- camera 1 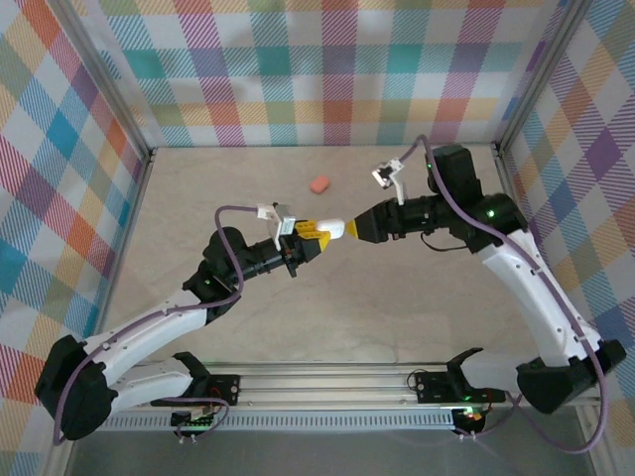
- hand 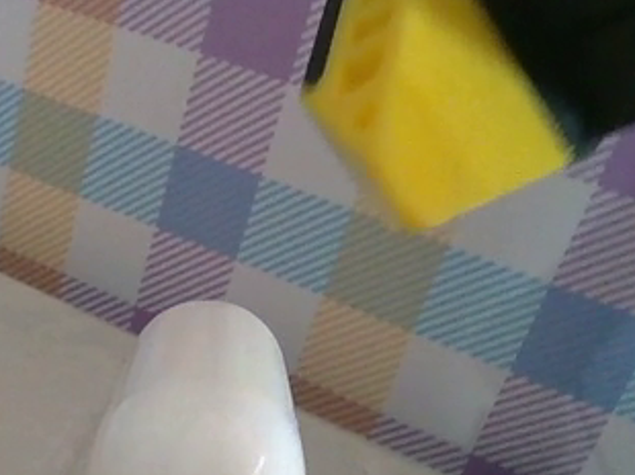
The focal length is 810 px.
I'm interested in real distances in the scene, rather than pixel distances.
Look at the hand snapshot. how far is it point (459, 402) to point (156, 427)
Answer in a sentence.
The vector from point (459, 402) to point (156, 427) has a length of 70.6 centimeters.
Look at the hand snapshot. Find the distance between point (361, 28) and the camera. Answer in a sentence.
By my estimate, point (361, 28) is 15.5 centimeters from the camera.
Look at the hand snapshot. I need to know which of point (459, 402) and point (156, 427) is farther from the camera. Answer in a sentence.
Between point (459, 402) and point (156, 427), the object deeper in the scene is point (459, 402).
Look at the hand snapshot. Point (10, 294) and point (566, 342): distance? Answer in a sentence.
The direct distance between point (10, 294) and point (566, 342) works out to 49.5 centimeters.
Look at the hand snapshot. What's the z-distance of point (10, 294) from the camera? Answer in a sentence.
Along the camera's viewing axis, point (10, 294) is 72.4 centimeters out.
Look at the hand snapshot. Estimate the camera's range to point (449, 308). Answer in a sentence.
The distance from the camera to point (449, 308) comes out to 73.0 centimeters.
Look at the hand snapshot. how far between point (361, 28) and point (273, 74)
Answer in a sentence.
The straight-line distance between point (361, 28) and point (273, 74) is 57.1 centimeters.
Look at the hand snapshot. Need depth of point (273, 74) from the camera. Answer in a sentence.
Point (273, 74) sits 71.4 centimeters from the camera.
